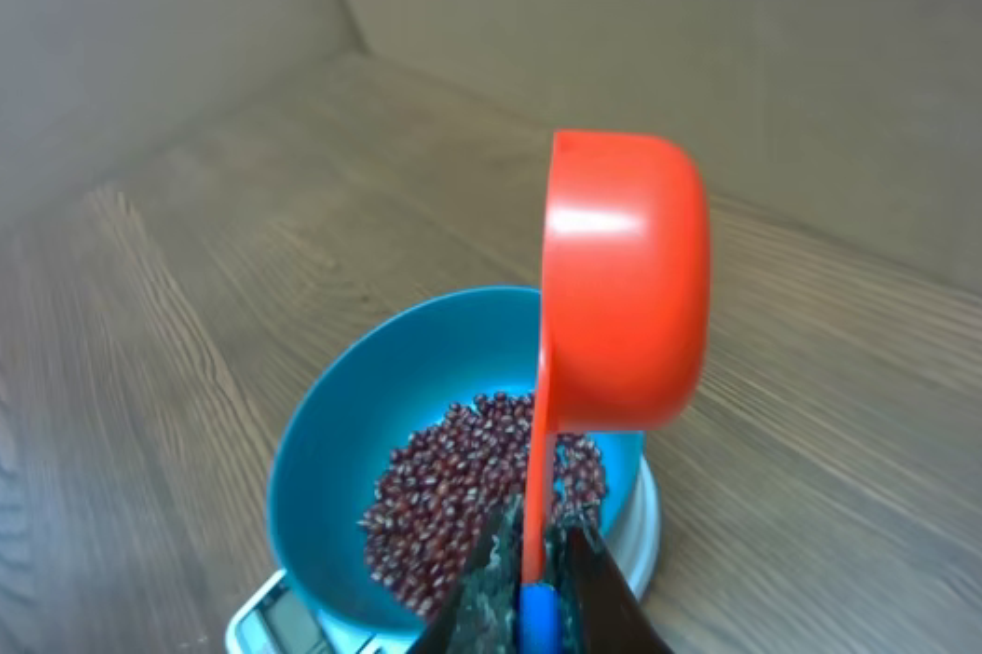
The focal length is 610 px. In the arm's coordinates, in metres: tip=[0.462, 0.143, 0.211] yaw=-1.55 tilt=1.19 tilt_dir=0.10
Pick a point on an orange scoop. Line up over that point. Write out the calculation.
Orange scoop: pixel (625, 284)
Going straight down, the gripper lands: below the image
Gap right in the image ≈ 0.016 m
Gap up in the image ≈ 0.030 m
Image right, in the arm's axes = (cos(yaw), sin(yaw)) = (cos(-1.55), sin(-1.55)) = (0.021, -1.000)
Image up, in the arm's axes = (-sin(yaw), cos(yaw)) = (1.000, 0.021)
Move = gap right * image right + gap up * image up = 0.016 * (0.021, -1.000) + 0.030 * (1.000, 0.021) = (0.030, -0.015) m
Target = tip + move = (0.462, 0.143) + (0.030, -0.015) = (0.492, 0.128) m
Length of the move = sqrt(0.030^2 + (-0.015)^2) = 0.034 m
Lined up before moving (within 0.02 m)? 0.034 >= 0.02, so no
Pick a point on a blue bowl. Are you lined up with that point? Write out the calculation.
Blue bowl: pixel (451, 353)
Going straight down, the gripper lands: below the image
Gap right in the image ≈ -0.089 m
Gap up in the image ≈ 0.173 m
Image right, in the arm's axes = (cos(yaw), sin(yaw)) = (cos(-1.55), sin(-1.55)) = (0.021, -1.000)
Image up, in the arm's axes = (-sin(yaw), cos(yaw)) = (1.000, 0.021)
Move = gap right * image right + gap up * image up = -0.089 * (0.021, -1.000) + 0.173 * (1.000, 0.021) = (0.171, 0.093) m
Target = tip + move = (0.462, 0.143) + (0.171, 0.093) = (0.633, 0.236) m
Length of the move = sqrt(0.171^2 + 0.093^2) = 0.195 m
Lined up (within 0.02 m)? 0.195 >= 0.02, so no
